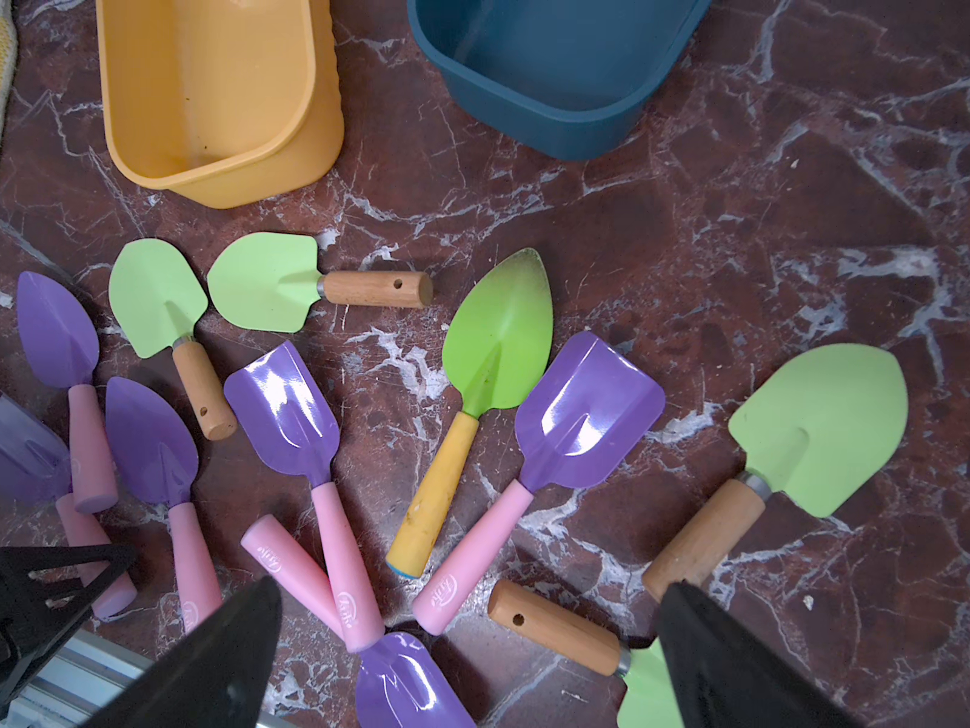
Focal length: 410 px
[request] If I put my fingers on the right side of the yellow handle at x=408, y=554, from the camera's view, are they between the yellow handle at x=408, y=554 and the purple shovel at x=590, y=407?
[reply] yes
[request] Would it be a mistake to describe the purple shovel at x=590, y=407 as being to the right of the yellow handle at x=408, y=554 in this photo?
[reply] no
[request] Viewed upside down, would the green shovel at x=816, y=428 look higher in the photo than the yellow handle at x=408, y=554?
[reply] no
